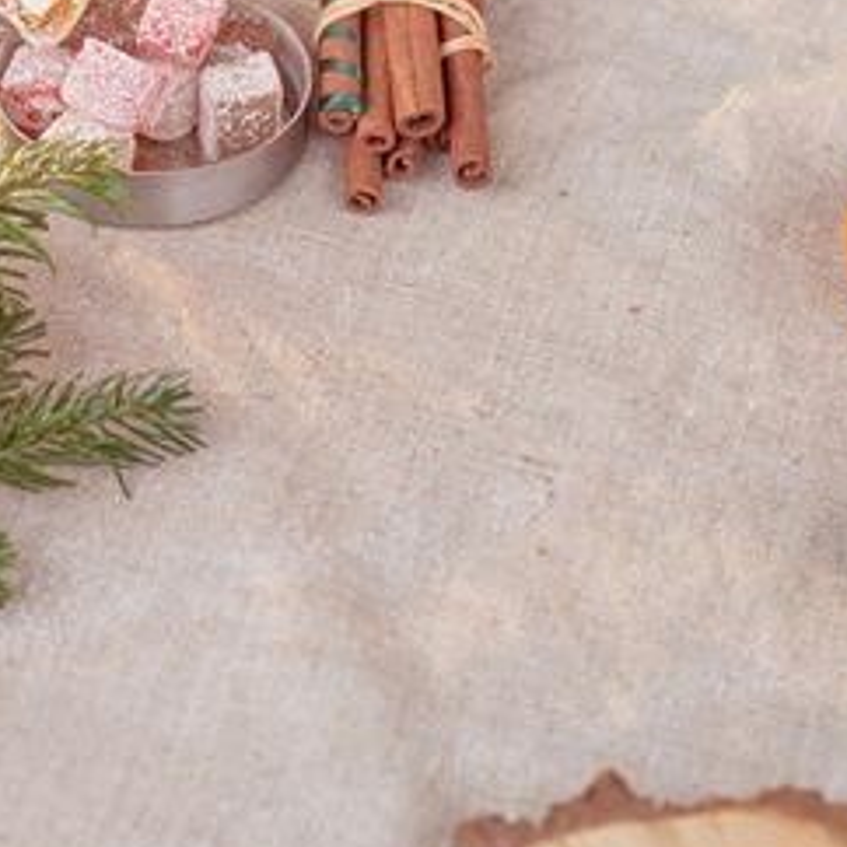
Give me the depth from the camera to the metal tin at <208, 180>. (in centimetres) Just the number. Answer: 97.1
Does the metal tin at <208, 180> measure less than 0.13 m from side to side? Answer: Yep.
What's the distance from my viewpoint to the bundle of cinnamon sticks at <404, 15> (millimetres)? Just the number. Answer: 1018
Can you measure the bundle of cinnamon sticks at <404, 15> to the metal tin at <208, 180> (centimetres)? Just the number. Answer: 9.6
